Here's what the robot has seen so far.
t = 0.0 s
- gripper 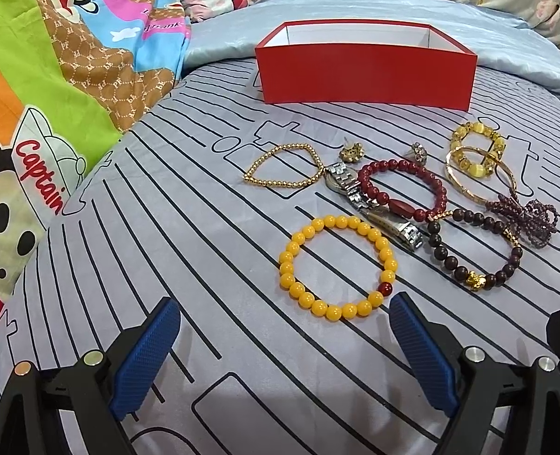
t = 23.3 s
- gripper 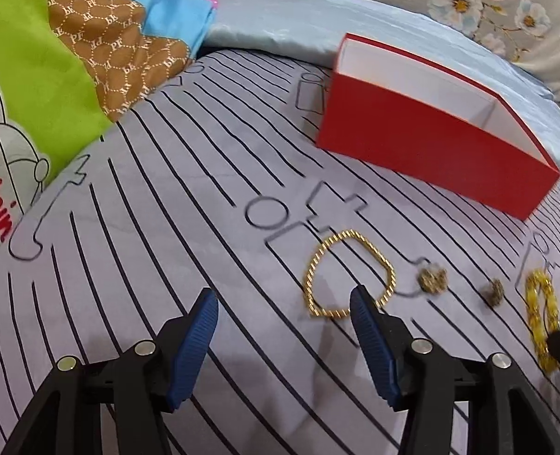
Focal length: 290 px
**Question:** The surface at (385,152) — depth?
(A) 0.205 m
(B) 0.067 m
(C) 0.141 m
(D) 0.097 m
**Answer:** A

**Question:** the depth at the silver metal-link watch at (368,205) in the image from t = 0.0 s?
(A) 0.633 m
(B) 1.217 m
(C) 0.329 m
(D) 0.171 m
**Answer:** D

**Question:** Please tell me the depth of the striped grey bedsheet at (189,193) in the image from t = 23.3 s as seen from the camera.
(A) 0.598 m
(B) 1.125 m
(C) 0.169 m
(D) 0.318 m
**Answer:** C

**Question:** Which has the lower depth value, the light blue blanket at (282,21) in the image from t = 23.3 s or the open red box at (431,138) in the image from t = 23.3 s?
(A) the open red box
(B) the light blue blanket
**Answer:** A

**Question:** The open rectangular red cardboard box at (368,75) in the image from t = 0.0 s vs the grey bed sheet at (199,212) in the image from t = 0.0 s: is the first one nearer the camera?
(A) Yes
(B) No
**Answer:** B

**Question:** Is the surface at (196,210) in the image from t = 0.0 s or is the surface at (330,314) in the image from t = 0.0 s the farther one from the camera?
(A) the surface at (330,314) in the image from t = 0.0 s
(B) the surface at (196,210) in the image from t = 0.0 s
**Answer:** B

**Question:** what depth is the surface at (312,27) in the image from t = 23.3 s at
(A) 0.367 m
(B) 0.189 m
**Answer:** A

